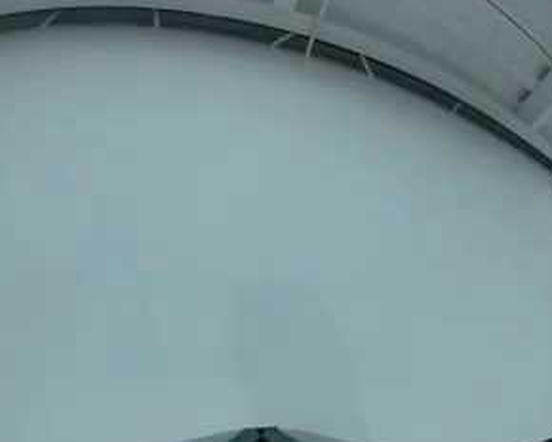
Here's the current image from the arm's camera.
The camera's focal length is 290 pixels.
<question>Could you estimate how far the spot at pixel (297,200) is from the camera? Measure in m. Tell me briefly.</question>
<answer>Its depth is about 0.729 m.</answer>
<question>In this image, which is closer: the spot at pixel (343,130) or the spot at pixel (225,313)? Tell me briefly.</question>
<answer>Pretty sure it's the spot at pixel (225,313).</answer>
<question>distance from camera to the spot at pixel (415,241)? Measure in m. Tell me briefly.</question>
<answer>Around 0.771 m.</answer>
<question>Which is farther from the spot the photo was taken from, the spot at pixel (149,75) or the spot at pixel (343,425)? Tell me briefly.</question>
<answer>The spot at pixel (149,75), by depth.</answer>
